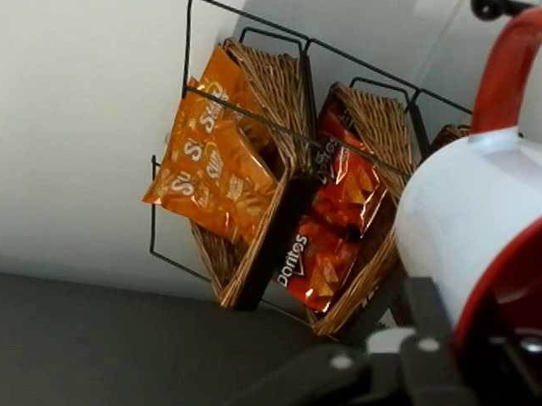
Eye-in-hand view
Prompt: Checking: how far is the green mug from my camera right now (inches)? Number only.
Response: Green mug not found

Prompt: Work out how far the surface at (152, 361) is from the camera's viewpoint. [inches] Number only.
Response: 45

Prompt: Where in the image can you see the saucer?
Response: Not in frame

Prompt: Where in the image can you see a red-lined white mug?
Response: (480, 200)

